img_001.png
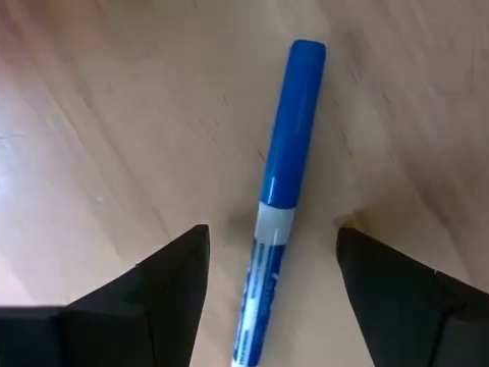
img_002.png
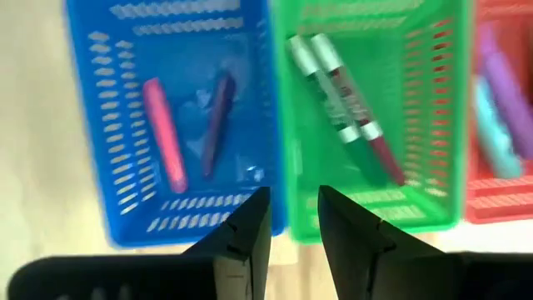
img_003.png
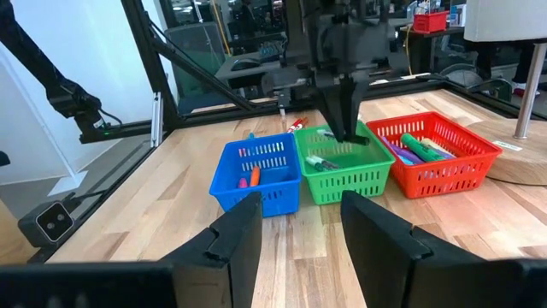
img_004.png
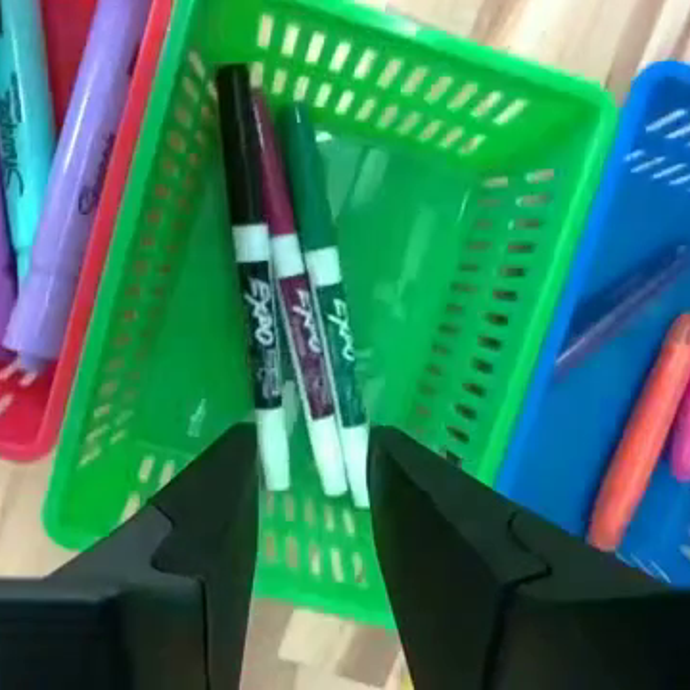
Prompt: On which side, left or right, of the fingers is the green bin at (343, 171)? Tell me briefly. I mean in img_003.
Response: Looks like right.

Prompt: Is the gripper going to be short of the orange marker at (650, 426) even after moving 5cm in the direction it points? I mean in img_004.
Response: Yes

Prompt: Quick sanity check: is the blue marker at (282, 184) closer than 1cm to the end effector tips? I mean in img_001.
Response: No

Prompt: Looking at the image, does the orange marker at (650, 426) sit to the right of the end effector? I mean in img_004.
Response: Yes

